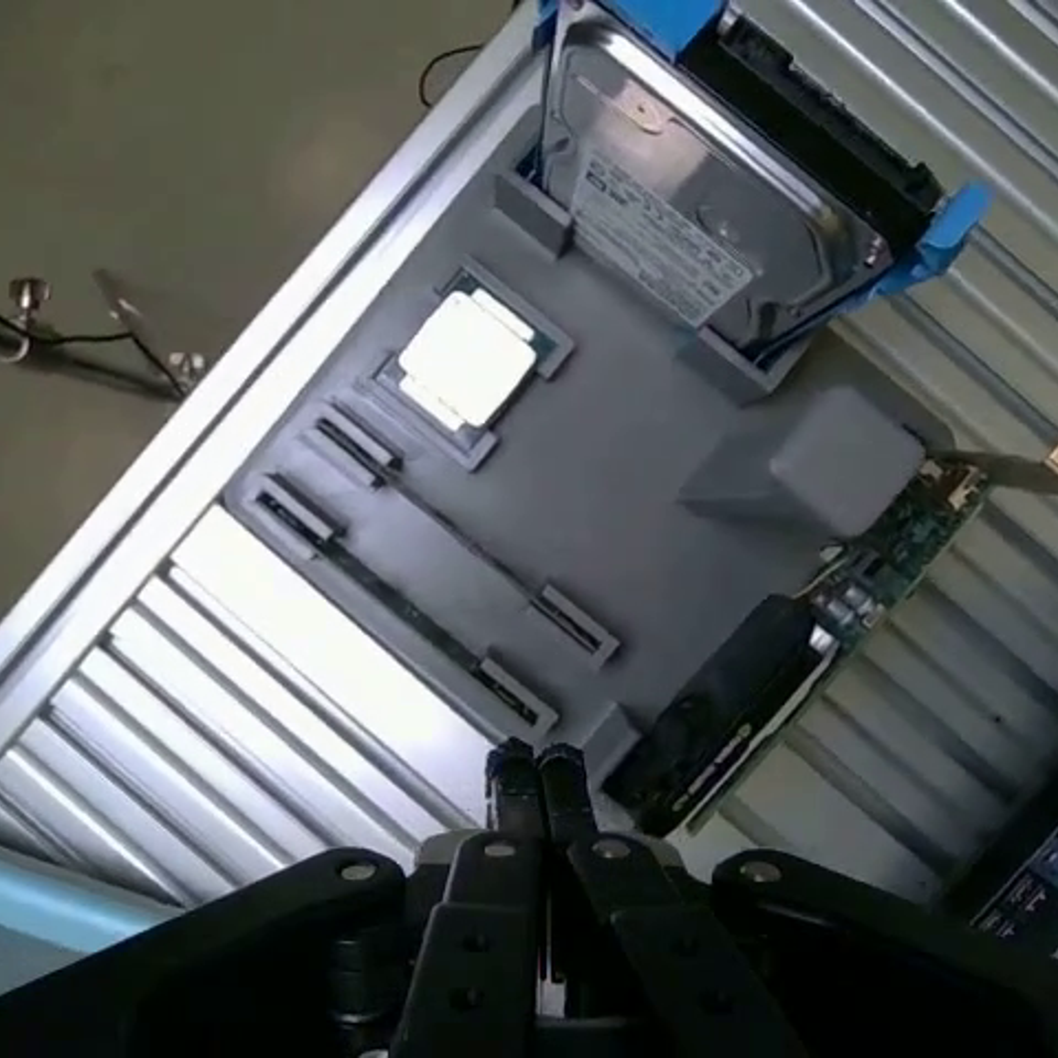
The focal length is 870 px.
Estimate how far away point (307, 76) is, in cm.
120.8
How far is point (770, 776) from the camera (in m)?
0.35
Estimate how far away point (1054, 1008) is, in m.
0.08
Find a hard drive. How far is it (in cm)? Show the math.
Pixel: (684, 188)
Edge pixels: (555, 42), (854, 292)
Size in the image = √((854 − 555)² + (292 − 42)²) = 390 px
Real size ≈ 9.8 cm
Depth = focal length × real size ÷ size in the image = 870 × 9.8 ÷ 390 = 21.9 cm
